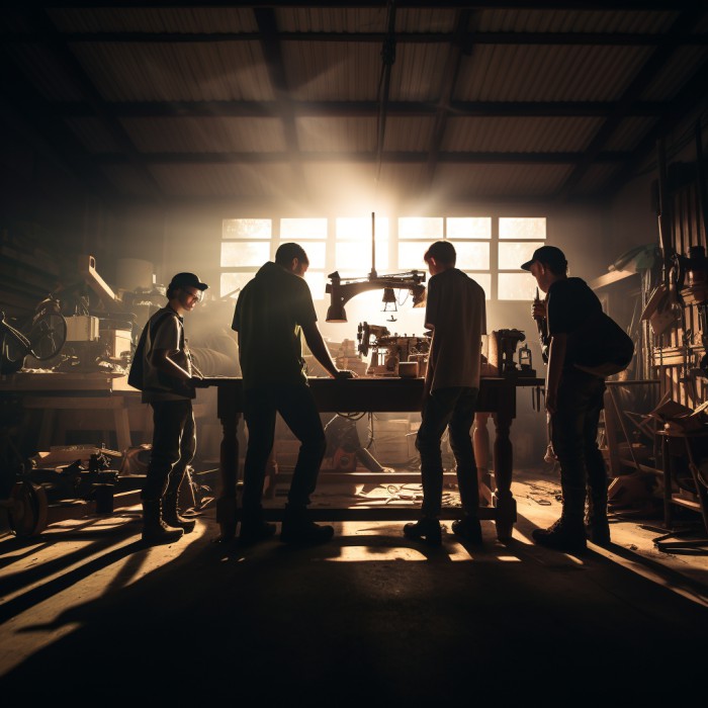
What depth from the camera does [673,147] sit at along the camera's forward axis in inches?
267

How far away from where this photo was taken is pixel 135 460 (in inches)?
188

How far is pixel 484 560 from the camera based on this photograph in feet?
8.79

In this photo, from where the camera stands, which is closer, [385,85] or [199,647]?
[199,647]

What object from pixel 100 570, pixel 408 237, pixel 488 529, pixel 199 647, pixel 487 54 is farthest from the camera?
pixel 408 237

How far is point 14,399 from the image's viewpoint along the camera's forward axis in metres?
5.29

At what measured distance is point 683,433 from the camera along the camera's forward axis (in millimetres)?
3102

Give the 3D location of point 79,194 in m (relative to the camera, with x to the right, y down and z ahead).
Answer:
(-5.12, -2.97, 8.23)

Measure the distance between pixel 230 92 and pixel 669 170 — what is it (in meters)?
6.44

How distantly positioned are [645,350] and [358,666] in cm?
673

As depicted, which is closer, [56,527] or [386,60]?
[56,527]

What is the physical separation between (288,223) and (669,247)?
6705mm

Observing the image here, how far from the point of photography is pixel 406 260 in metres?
9.15

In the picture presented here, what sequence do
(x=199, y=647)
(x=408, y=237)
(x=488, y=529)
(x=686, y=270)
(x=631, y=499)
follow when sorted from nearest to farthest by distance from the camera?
1. (x=199, y=647)
2. (x=488, y=529)
3. (x=631, y=499)
4. (x=686, y=270)
5. (x=408, y=237)

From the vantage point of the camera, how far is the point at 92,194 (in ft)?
27.9

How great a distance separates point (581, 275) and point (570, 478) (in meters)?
7.17

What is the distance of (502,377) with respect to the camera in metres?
3.19

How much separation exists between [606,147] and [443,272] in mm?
6931

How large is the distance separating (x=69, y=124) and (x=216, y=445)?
19.6 feet

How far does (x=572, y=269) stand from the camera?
8859 mm

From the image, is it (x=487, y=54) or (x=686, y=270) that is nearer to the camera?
(x=686, y=270)

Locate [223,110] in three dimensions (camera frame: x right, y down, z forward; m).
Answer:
(-2.09, -3.89, 7.06)

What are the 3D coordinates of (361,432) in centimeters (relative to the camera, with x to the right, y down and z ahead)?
(14, 142, 800)
